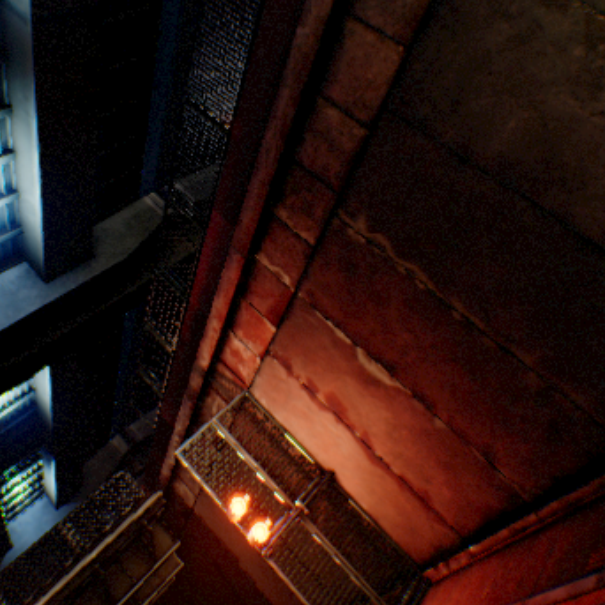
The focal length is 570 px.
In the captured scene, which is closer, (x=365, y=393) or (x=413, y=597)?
(x=365, y=393)

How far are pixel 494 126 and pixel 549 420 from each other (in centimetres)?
405

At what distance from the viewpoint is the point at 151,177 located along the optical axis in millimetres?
26009

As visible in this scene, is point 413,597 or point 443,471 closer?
point 443,471

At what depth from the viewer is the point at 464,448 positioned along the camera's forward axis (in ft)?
31.4

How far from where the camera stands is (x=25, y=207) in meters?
17.7

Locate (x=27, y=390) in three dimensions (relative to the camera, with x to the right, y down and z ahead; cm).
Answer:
(-1385, 427, 2794)

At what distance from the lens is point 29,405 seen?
29334mm

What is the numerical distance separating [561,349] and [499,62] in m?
3.56

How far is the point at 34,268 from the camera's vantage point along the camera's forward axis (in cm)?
1992

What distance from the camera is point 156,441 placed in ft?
62.9

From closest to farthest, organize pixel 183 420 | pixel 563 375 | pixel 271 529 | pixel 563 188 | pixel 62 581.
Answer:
pixel 563 188 → pixel 563 375 → pixel 271 529 → pixel 183 420 → pixel 62 581

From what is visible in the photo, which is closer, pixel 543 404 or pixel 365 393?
pixel 543 404

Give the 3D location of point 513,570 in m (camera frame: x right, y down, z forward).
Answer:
(2.77, 3.50, 8.80)

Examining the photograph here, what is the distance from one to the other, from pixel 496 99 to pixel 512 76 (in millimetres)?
301

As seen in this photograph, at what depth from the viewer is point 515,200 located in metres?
6.75

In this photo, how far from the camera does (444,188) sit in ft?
23.7

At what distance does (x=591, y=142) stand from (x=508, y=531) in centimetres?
629

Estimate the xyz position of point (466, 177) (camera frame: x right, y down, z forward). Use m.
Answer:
(1.94, -1.55, 6.95)

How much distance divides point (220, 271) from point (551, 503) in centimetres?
669

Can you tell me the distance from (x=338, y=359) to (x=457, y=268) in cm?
333

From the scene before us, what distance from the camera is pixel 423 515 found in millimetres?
11242

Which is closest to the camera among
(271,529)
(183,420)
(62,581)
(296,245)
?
(296,245)
